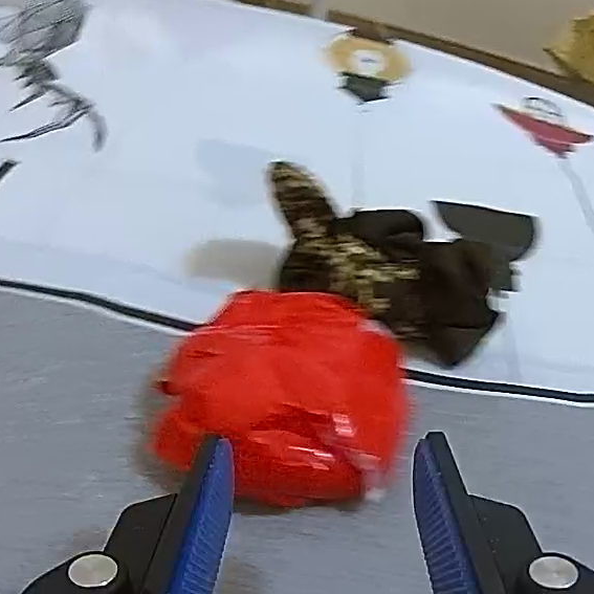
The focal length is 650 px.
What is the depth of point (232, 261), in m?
0.26
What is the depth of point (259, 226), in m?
0.28
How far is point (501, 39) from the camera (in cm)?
145.6
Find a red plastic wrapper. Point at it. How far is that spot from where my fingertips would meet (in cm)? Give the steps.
Where the fingertips would meet: pixel (324, 458), depth ≈ 13.1 cm
Red plastic wrapper: pixel (292, 378), depth ≈ 17.6 cm
Forward = object depth - fingertip depth = 17.6 - 13.1 = 4.5 cm
Right of the fingertips ≈ -0.9 cm
Down from the fingertips ≈ -1.0 cm
Distance = √(forward² + right² + down²) = √(4.5² + (-0.9)² + (-1.0)²) = 4.7 cm
